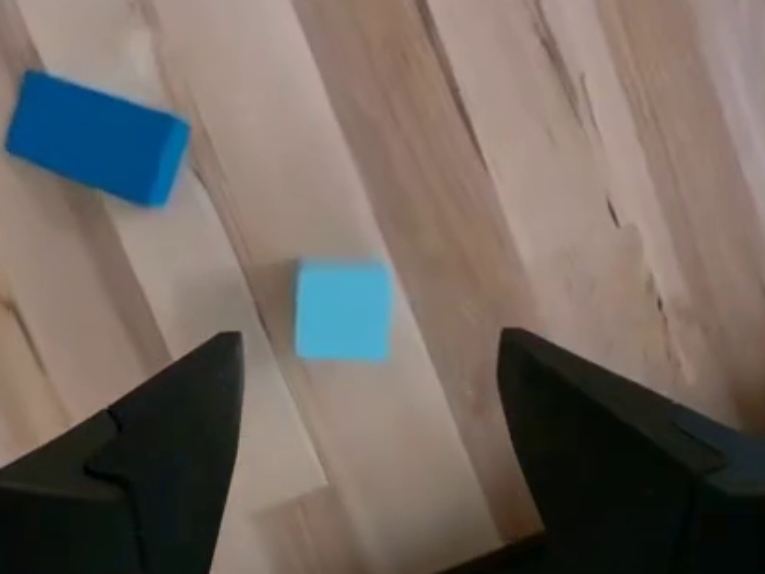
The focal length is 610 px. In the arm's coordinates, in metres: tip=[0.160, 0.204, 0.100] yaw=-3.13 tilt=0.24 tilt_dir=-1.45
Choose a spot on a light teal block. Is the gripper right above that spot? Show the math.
Light teal block: at (343, 287)
Where the gripper would land: (361, 277)
Gap right in the picture ≈ -0.005 m
Gap up in the picture ≈ -0.003 m
Picture right, in the arm's axes = (cos(yaw), sin(yaw)) = (cos(-3.13), sin(-3.13)) = (-1.000, -0.012)
Picture up, in the arm's axes = (-sin(yaw), cos(yaw)) = (0.012, -1.000)
Move = gap right × picture right + gap up × picture up = -0.005 × (-1.000, -0.012) + (-0.003) × (0.012, -1.000) = (0.005, 0.003) m
Goal = tip + move = (0.160, 0.204) + (0.005, 0.003) = (0.165, 0.207) m
Distance to move = √(0.005² + 0.003²) = 0.006 m
Lined up (within 0.02 m)? 0.006 < 0.02, so yes
